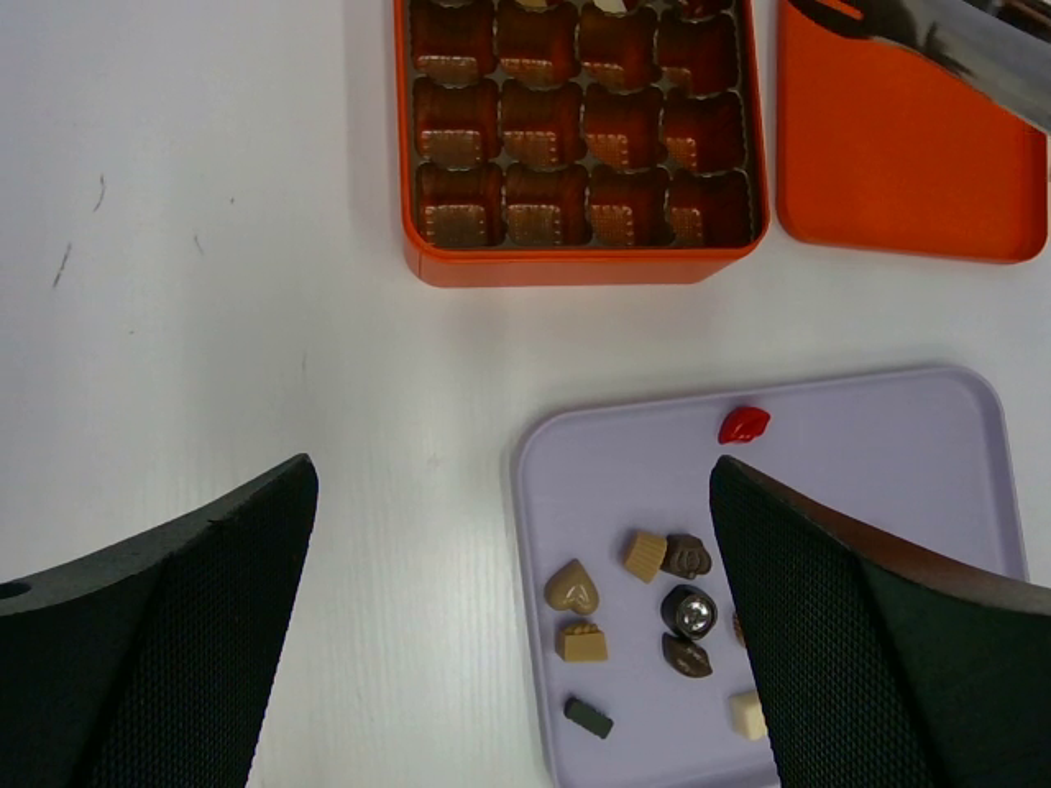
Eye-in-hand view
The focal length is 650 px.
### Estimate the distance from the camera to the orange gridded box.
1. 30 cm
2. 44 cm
1.

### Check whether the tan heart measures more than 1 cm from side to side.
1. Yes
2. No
1.

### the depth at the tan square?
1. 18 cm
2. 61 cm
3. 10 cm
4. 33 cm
4.

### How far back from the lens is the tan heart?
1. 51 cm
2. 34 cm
2.

